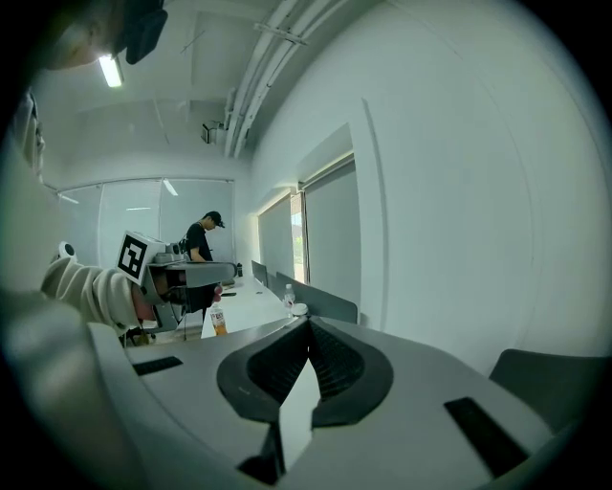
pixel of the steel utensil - Not visible.
person in view - Yes.
depth to the spot at pixel (252, 230) - 237.8 cm.
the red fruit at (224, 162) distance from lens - Red fruit not visible.
nearest to cam (the spot at pixel (260, 225)|the spot at pixel (360, 195)) - The spot at pixel (360, 195).
